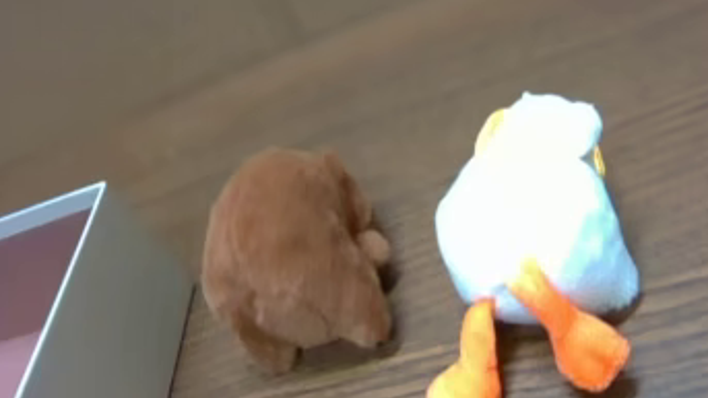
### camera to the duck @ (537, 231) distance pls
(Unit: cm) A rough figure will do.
27 cm

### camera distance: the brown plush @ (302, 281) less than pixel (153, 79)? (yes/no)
yes

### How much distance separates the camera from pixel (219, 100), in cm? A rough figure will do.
61 cm

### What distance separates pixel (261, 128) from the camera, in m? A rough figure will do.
0.54 m

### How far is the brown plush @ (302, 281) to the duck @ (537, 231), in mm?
102 mm

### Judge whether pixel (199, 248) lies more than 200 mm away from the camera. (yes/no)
yes

